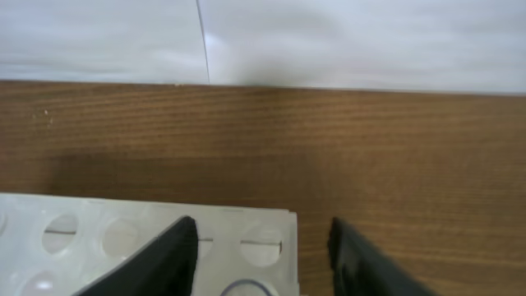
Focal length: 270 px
How far is the test tube near 242,284 from the end effector fingertips? (in m) Format: JSON
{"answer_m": 0.03}
